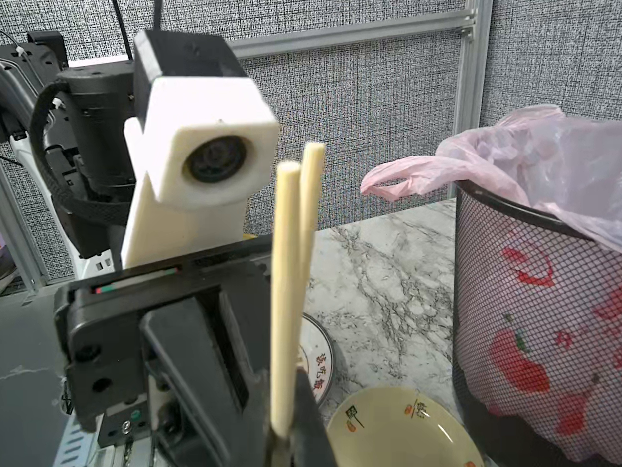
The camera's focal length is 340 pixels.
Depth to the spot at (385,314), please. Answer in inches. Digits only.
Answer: 22.4
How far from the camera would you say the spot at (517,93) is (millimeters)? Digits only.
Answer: 755
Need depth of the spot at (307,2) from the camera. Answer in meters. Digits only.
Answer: 0.643
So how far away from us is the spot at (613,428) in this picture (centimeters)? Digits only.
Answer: 28.9
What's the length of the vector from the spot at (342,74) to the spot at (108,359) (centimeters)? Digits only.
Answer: 73.2
